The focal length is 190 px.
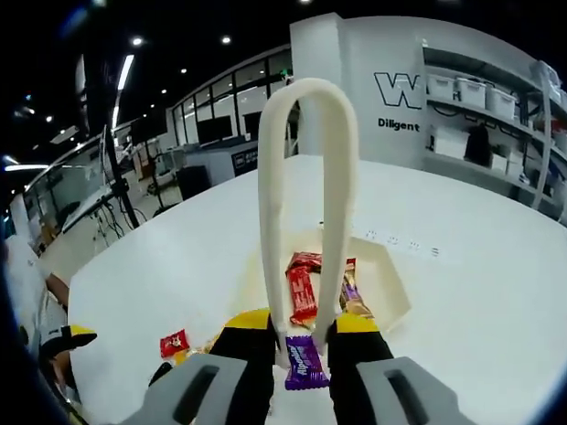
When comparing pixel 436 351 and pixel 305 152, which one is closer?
pixel 436 351

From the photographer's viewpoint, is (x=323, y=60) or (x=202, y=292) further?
(x=323, y=60)

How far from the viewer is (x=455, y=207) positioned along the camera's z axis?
0.377m

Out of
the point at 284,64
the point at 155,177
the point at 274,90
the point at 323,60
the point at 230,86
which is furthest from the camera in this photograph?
the point at 230,86

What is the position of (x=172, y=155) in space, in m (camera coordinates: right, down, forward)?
(-2.893, -1.498, 4.267)

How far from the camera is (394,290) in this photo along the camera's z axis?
0.630 ft

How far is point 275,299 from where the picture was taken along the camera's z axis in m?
0.072

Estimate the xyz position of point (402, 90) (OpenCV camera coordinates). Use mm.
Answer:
(1378, -1509, 1636)

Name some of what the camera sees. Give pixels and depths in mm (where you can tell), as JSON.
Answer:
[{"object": "purple wrapped candy", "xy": [304, 361]}, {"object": "cream tray", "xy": [390, 286], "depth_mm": 203}, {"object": "red bar", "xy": [300, 290], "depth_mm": 220}, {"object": "small red packet", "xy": [174, 343], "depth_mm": 163}]

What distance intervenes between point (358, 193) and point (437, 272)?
32.4cm

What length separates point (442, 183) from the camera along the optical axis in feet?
1.787

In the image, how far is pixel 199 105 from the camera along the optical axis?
4.351 metres

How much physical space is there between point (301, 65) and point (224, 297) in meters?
2.751

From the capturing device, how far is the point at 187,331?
7.57 inches

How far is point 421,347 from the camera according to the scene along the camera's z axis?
0.429 ft

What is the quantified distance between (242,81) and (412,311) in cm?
449.6

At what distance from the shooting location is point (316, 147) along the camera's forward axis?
241.1 centimetres

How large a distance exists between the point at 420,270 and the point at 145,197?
15.509 feet
